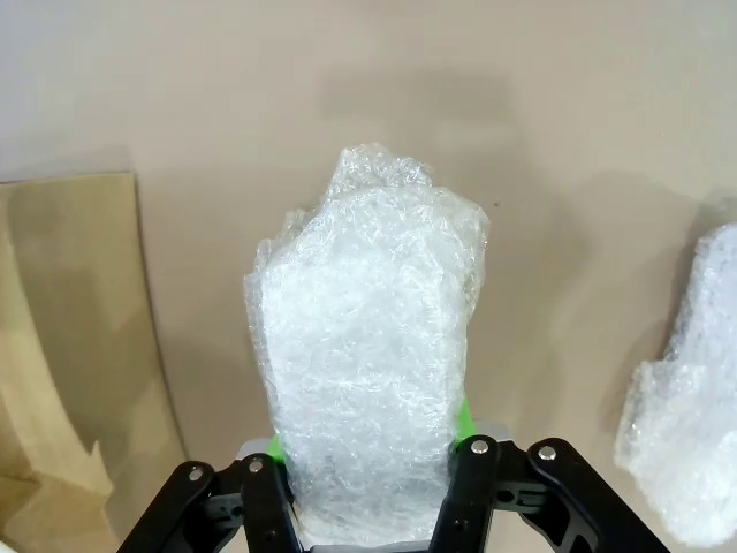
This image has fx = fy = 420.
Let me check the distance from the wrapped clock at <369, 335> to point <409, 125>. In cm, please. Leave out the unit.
10.4
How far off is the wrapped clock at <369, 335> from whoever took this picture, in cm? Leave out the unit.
9.9
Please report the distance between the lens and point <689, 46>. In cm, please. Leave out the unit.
14.0
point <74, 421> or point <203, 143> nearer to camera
point <74, 421>
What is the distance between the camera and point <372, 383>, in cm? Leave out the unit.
10.1
